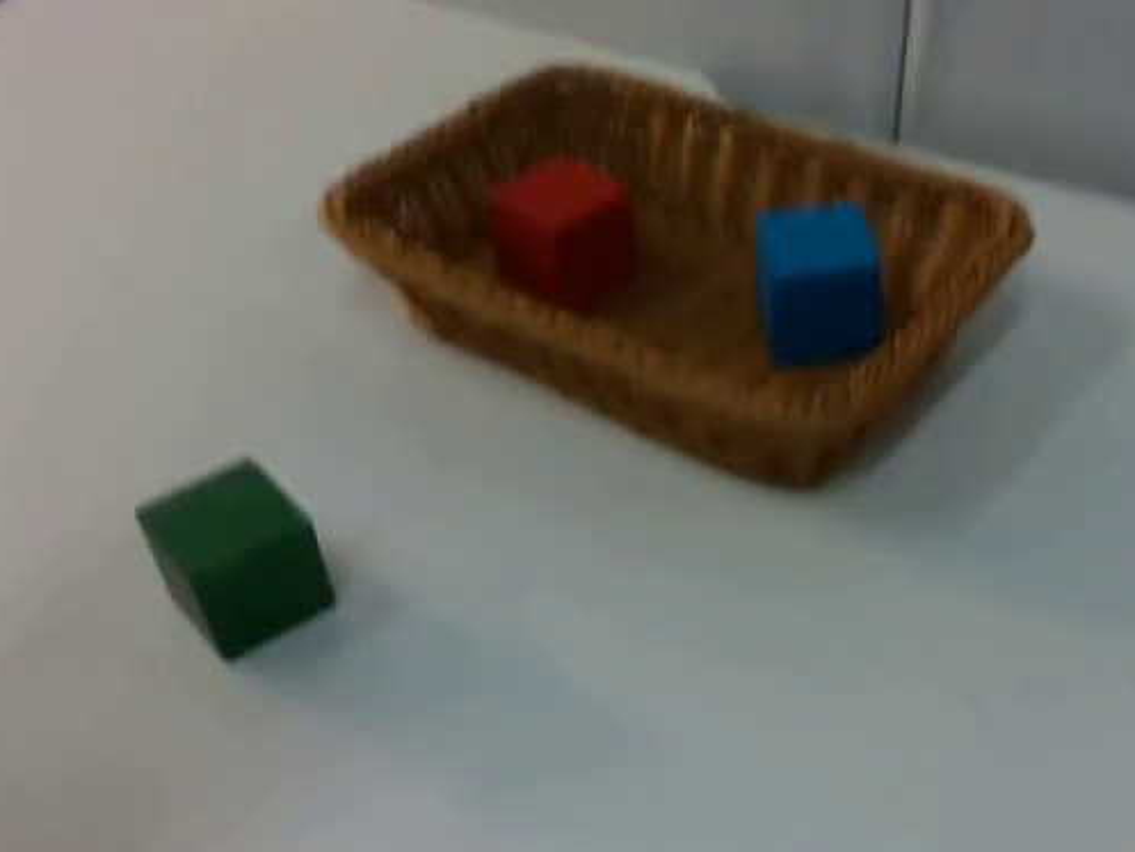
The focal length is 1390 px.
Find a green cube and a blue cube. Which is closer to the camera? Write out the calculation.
Green cube: pixel (234, 547), depth: about 51.3 cm
Blue cube: pixel (823, 298), depth: about 61.3 cm
Depths: 51.3 < 61.3
Closer: green cube
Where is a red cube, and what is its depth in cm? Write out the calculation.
Position in the image: (562, 238)
Edges: (492, 238), (633, 228)
Span in pixels = sqrt((633 - 492)^2 + (238 - 228)^2) = 141 px
Actual span: about 6.7 cm
Distance from the camera = focal length * actual span / span in pixels = 1390 * 6.7 / 141 = 66.0 cm
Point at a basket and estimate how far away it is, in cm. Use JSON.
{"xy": [725, 154], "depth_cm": 70.2}
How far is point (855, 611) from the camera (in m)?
0.547
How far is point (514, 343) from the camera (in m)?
0.631
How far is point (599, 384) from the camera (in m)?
0.611
